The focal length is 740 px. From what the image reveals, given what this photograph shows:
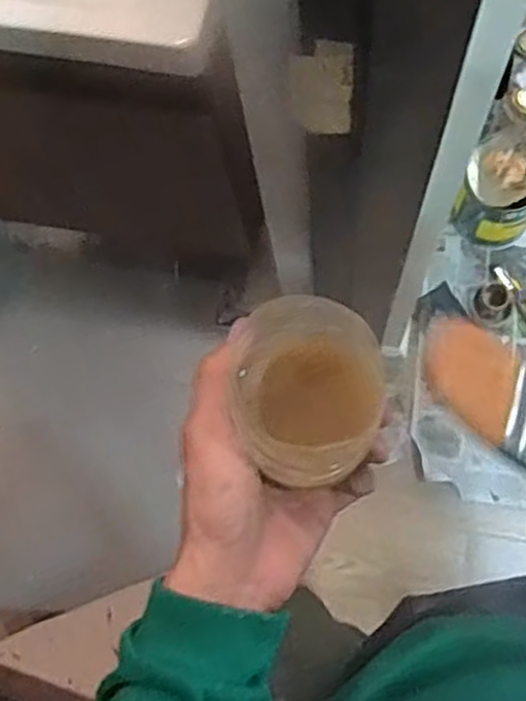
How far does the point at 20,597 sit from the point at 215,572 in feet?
4.28

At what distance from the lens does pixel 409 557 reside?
143.1cm

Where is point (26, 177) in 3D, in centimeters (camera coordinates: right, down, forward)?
(-45.1, -33.5, 142.7)

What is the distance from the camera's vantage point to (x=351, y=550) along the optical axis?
1.44 meters

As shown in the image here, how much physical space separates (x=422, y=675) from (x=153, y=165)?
3.948ft

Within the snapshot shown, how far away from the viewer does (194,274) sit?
1.65 meters

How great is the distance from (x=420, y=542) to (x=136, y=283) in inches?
30.49

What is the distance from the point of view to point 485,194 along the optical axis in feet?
4.46

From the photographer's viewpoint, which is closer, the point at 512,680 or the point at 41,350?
the point at 512,680

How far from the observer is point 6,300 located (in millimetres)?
1639

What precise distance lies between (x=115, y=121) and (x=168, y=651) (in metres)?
1.20

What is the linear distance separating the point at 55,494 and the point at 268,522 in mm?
1288

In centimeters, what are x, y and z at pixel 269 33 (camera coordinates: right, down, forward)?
(0.3, -20.8, 46.3)

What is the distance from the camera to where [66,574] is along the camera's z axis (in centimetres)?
157.1

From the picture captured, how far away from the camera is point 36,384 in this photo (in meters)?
1.63

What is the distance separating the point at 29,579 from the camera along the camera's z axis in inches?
61.86

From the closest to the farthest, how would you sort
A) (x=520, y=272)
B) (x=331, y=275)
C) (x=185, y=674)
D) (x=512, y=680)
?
(x=185, y=674), (x=512, y=680), (x=331, y=275), (x=520, y=272)

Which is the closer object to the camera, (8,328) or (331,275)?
(331,275)

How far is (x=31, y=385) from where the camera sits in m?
1.63

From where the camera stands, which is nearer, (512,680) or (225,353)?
(225,353)

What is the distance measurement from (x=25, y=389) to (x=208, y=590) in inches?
52.68

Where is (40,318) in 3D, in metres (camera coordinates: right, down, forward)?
(-0.466, -0.076, 1.623)

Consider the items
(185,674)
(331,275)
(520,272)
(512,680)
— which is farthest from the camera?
(520,272)
